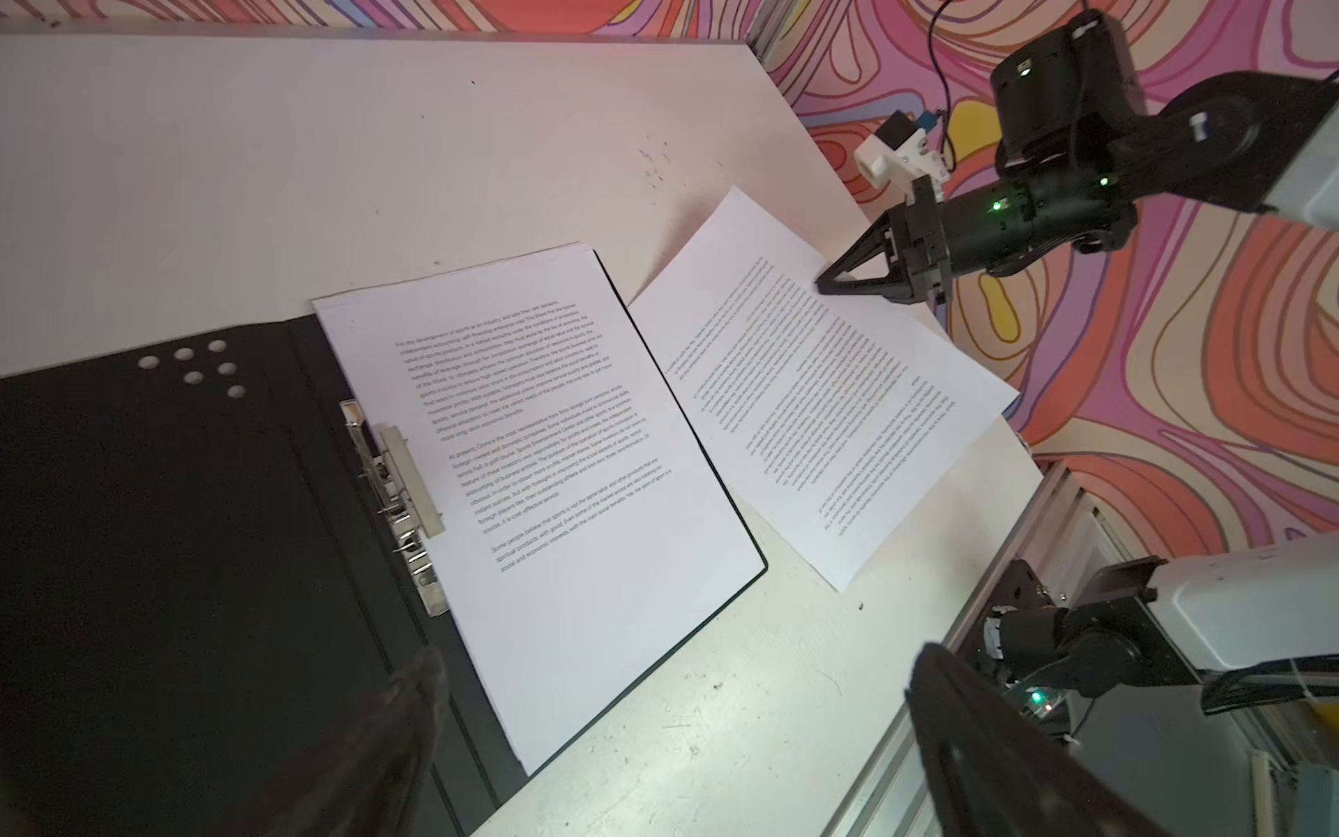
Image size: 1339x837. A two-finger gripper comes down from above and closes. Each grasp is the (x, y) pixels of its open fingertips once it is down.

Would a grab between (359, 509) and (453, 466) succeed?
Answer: Yes

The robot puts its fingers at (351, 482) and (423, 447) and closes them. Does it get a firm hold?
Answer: Yes

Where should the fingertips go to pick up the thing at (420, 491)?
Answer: [[347, 488], [431, 455]]

